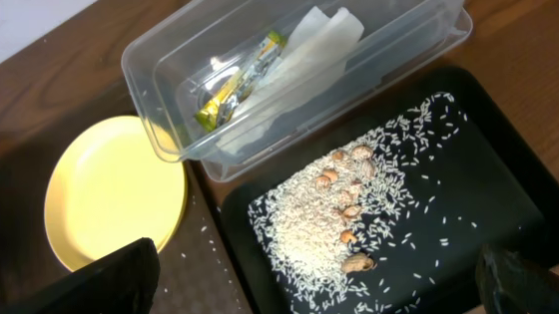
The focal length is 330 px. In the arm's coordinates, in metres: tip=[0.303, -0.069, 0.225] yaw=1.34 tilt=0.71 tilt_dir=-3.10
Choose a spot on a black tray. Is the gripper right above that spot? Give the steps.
Black tray: at (516, 185)
Spot straight below the gripper: (367, 244)
Gap right in the image ≈ 0.137 m
Gap up in the image ≈ 0.054 m
Image right, in the arm's axes = (cos(yaw), sin(yaw)) = (cos(1.34), sin(1.34)) = (0.229, 0.973)
Image up, in the arm's axes = (-sin(yaw), cos(yaw)) = (-0.973, 0.229)
Move = gap right × image right + gap up × image up = 0.137 × (0.229, 0.973) + 0.054 × (-0.973, 0.229) = (-0.021, 0.146) m
Target = tip + move = (0.303, -0.069) + (-0.021, 0.146) = (0.282, 0.077) m
Length of the move = √((-0.021)² + 0.146²) = 0.148 m
Lined up (within 0.02 m)? 0.148 ≥ 0.02, so no
